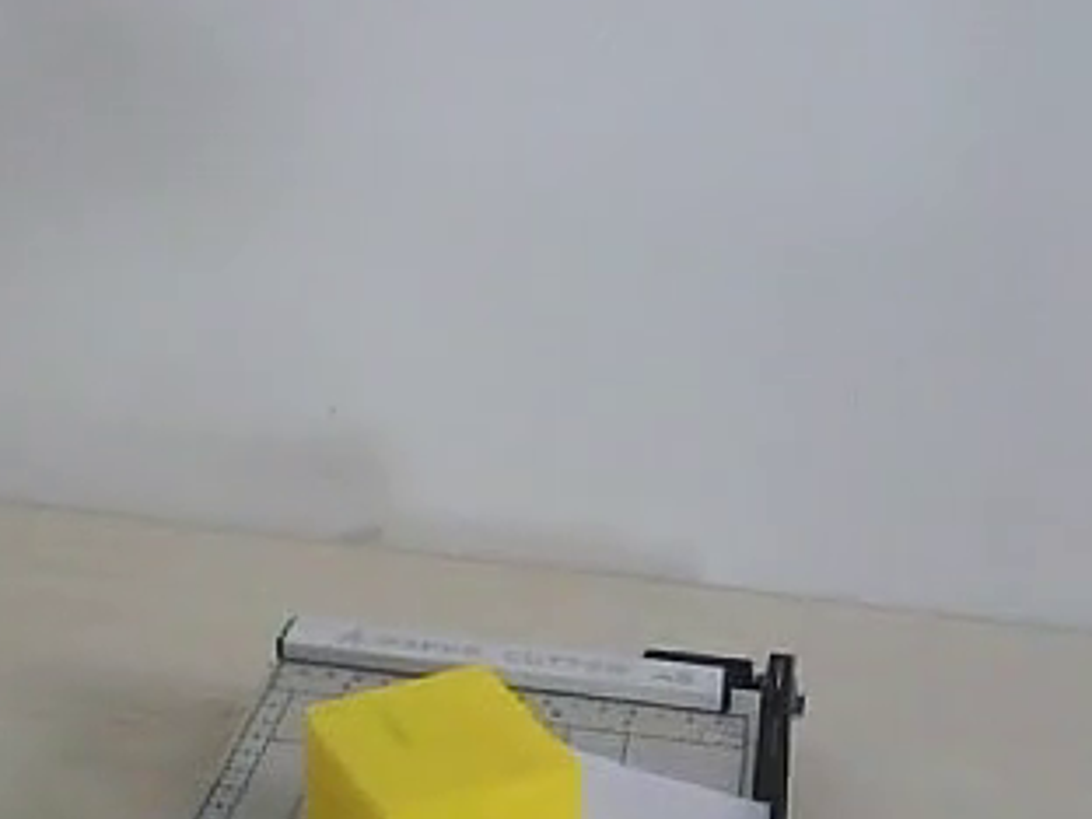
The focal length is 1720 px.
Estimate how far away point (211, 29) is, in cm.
69.5
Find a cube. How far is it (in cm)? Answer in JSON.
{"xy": [439, 792], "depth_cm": 46.9}
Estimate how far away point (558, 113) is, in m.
0.675
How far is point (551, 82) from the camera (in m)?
0.670
